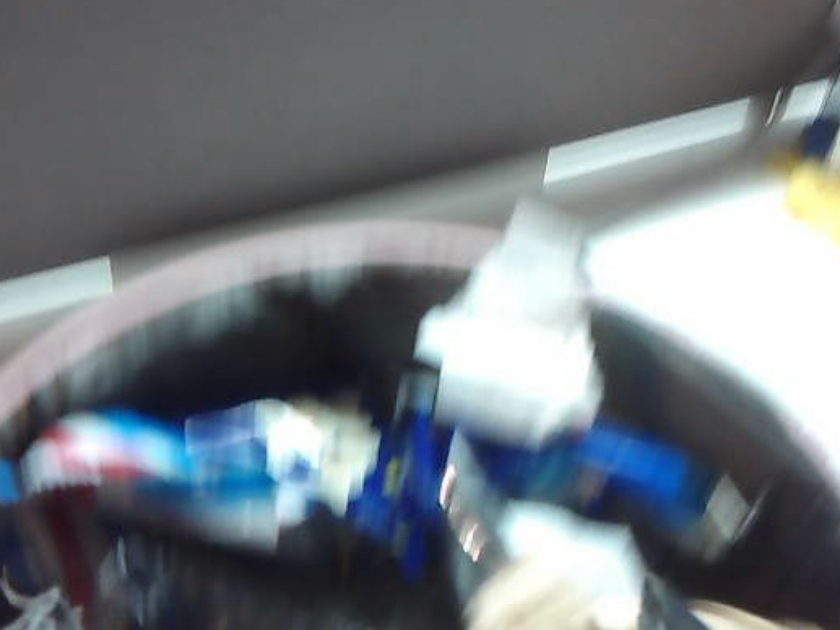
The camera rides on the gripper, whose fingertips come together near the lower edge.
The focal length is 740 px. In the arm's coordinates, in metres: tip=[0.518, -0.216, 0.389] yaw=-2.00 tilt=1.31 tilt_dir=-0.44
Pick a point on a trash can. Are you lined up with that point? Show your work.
Trash can: at (296, 310)
Spot straight below the gripper: below the picture
Error right in the picture: about -0.029 m
Error up in the picture: about 0.134 m
Picture right, in the arm's axes = (cos(yaw), sin(yaw)) = (cos(-2.00), sin(-2.00)) = (-0.416, -0.909)
Picture up, in the arm's axes = (-sin(yaw), cos(yaw)) = (0.909, -0.416)
Move = error right * picture right + error up * picture up = -0.029 * (-0.416, -0.909) + 0.134 * (0.909, -0.416) = (0.134, -0.029) m
New position = tip + move = (0.518, -0.216) + (0.134, -0.029) = (0.652, -0.245) m
Distance to move = sqrt(0.134^2 + (-0.029)^2) = 0.137 m
Lined up (within 0.02 m)? 0.137 >= 0.02, so no
